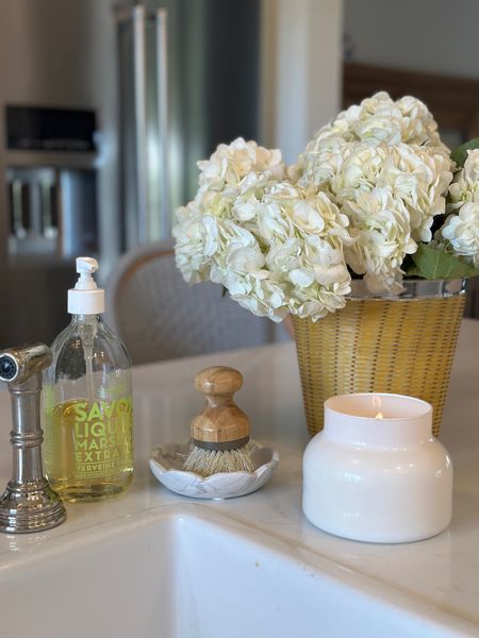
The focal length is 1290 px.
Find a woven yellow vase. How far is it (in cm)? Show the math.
Position in the image: (382, 346)
Edges: (301, 375), (461, 316)
Span in pixels = sqrt((461 - 301)**2 + (375 - 316)**2) = 171 px
Physical span ~ 15.4 cm
Depth = focal length * physical span / span in pixels = 1290 * 15.4 / 171 = 116.2 cm
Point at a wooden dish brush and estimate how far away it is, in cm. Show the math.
Position in the image: (219, 426)
Edges: (219, 366), (220, 471)
Span in pixels = sqrt((220 - 219)**2 + (471 - 366)**2) = 105 px
Physical span ~ 8.9 cm
Depth = focal length * physical span / span in pixels = 1290 * 8.9 / 105 = 109.3 cm
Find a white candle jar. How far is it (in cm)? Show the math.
Position in the image: (378, 470)
Edges: (331, 398), (422, 538)
Span in pixels = sqrt((422 - 331)**2 + (538 - 398)**2) = 167 px
Physical span ~ 12.9 cm
Depth = focal length * physical span / span in pixels = 1290 * 12.9 / 167 = 99.6 cm
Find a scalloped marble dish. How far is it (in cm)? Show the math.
Position in the image: (215, 482)
Edges: (151, 470), (269, 476)
Span in pixels = sqrt((269 - 151)**2 + (476 - 470)**2) = 118 px
Physical span ~ 9.8 cm
Depth = focal length * physical span / span in pixels = 1290 * 9.8 / 118 = 107.1 cm
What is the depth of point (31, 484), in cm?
101.9
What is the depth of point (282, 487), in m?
1.11
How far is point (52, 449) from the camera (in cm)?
107.0
